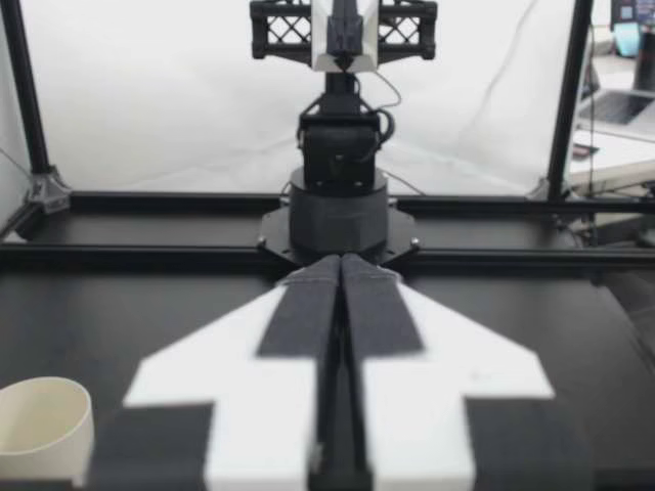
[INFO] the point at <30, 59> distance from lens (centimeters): 71.4
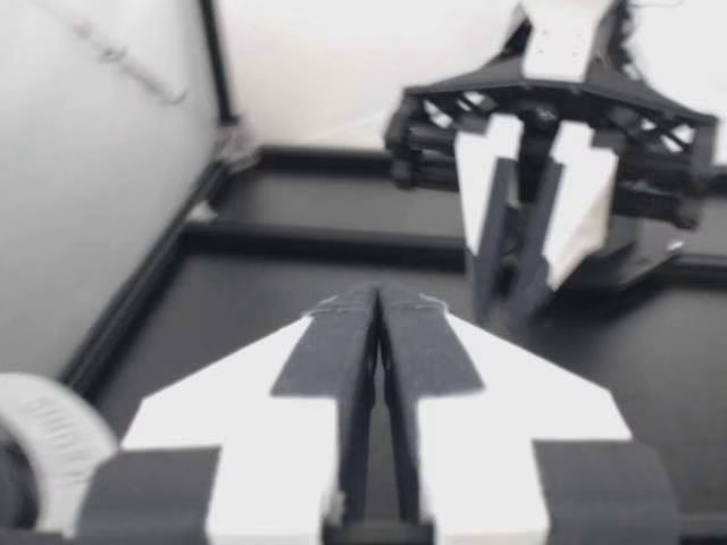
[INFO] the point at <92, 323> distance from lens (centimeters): 57.0
